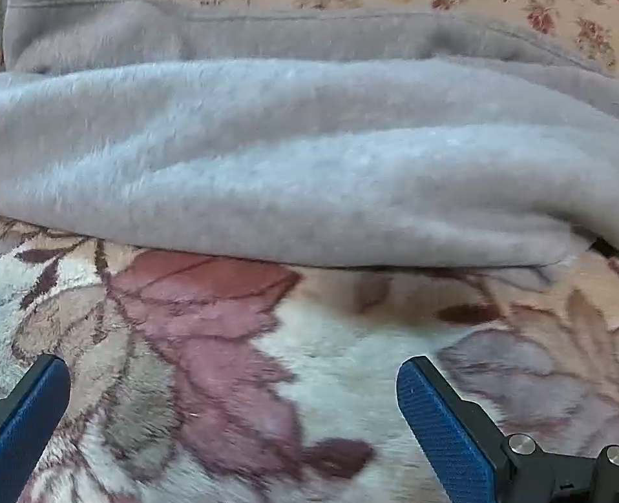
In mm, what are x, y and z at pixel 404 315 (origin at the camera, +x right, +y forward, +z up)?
(45, 183, -30)

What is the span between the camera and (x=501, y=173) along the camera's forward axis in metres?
0.16

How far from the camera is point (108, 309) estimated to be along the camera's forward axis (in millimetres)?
177

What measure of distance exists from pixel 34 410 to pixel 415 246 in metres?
0.15

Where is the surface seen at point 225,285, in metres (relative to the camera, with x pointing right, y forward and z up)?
(-0.041, 0.192, -0.017)

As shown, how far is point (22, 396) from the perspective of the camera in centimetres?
7.4

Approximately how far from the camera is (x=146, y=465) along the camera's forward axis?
127 mm

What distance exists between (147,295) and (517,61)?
0.35m

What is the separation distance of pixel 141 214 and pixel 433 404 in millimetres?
161

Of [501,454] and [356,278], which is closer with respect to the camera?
[501,454]

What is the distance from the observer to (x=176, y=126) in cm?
18.4

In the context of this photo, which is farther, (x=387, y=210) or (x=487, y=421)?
(x=387, y=210)

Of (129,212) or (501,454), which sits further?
(129,212)

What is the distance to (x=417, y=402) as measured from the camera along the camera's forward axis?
10.4 centimetres

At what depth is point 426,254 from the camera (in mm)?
172

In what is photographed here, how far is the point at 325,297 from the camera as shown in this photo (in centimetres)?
19.0

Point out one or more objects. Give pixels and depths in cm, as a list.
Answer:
- stitched hem (239, 13): 30.7 cm

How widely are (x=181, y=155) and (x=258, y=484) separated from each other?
15.2cm
